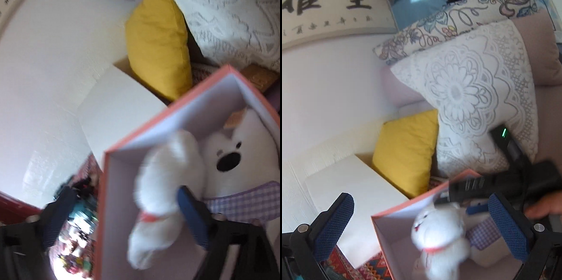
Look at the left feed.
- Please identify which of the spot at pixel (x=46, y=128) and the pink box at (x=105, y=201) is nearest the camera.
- The pink box at (x=105, y=201) is in front.
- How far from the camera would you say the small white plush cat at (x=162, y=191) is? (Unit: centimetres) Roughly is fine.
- The small white plush cat at (x=162, y=191) sits about 20 centimetres away.
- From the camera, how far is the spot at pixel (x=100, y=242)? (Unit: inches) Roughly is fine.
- 9 inches, roughly.
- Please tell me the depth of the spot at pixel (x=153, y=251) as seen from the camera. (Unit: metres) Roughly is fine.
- I'd estimate 0.19 metres.
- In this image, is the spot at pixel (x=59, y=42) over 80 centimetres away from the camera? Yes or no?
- no
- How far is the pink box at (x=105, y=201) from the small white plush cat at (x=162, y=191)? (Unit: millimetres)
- Close to 138 millimetres.
